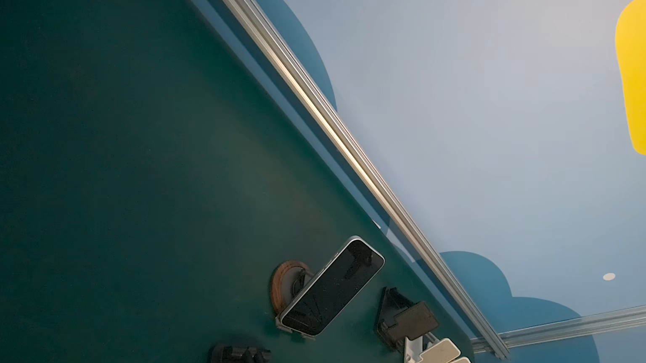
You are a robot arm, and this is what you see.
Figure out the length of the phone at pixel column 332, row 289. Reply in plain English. Maybe 14.7 cm.
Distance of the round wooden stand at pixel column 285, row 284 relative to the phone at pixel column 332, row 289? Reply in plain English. The distance is about 7.0 cm.
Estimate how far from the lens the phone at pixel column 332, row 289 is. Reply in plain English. Roughly 35.7 cm.
